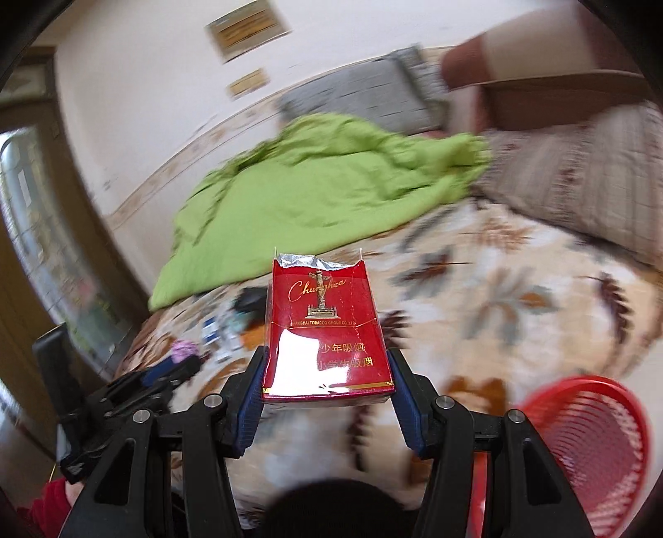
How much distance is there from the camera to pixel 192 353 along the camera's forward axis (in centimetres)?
20.1

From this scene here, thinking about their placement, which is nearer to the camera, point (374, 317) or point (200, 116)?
point (374, 317)

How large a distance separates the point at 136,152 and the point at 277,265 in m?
1.370

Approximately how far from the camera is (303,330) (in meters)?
0.114

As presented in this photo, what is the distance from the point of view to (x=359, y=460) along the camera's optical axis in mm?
220

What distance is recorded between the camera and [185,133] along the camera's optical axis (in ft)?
2.870

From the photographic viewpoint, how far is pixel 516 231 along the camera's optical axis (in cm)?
39.1

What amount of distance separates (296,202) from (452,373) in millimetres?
659

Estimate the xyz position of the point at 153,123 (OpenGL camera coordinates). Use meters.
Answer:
(-0.841, 0.784, -0.822)

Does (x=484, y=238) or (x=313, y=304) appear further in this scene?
(x=484, y=238)

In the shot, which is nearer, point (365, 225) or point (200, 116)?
point (365, 225)

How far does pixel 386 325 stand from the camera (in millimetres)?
358

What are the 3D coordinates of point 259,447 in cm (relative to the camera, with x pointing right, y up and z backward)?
(-8.6, -20.4, -26.5)

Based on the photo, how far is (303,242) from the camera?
697 millimetres

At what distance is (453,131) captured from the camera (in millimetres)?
755

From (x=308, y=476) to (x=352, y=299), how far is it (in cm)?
22.6

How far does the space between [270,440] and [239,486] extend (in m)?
0.081

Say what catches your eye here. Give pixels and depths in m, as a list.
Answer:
- red cigarette pack [325, 331]: 0.115 m
